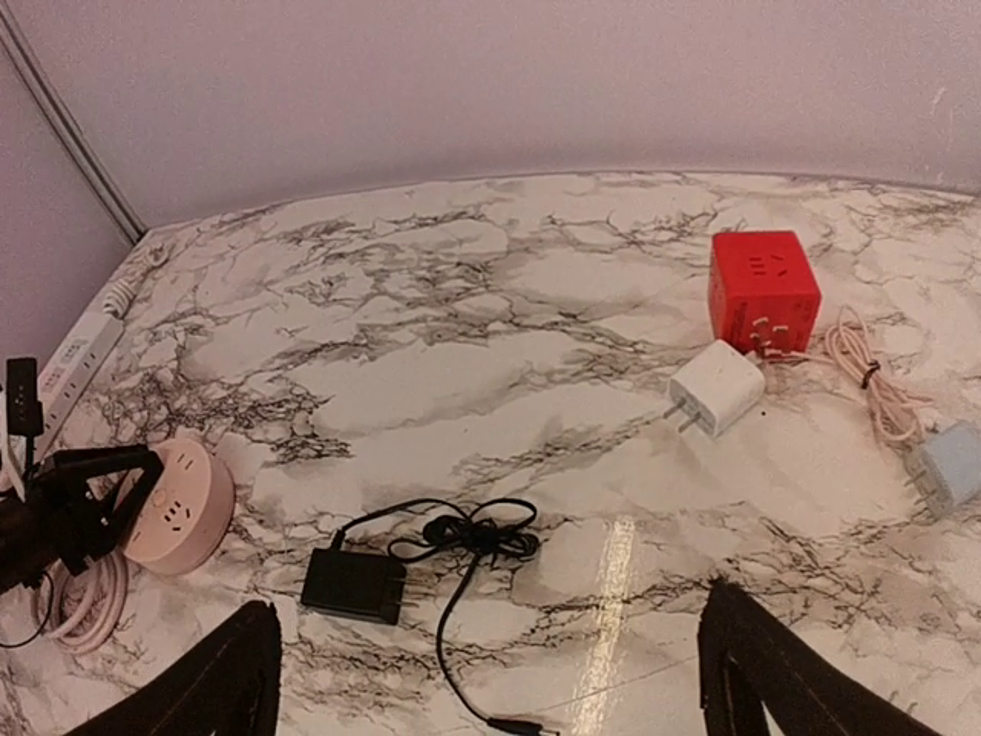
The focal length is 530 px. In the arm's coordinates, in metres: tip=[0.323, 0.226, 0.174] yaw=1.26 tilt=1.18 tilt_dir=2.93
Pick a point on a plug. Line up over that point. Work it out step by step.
Plug: pixel (716, 387)
Going straight down, the gripper lands at: (564, 695)
Gap right in the picture ≈ 0.102 m
Gap up in the picture ≈ 0.148 m
Picture right, in the arm's axes = (cos(yaw), sin(yaw)) = (cos(1.26), sin(1.26)) = (0.306, 0.952)
Picture up, in the arm's axes = (-sin(yaw), cos(yaw)) = (-0.952, 0.306)
Move = gap right × picture right + gap up × picture up = 0.102 × (0.306, 0.952) + 0.148 × (-0.952, 0.306) = (-0.110, 0.142) m
Goal = tip + move = (0.323, 0.226) + (-0.110, 0.142) = (0.213, 0.368) m
Distance to move = √((-0.110)² + 0.142²) = 0.180 m
Already lined up (within 0.02 m)? 0.180 ≥ 0.02, so no
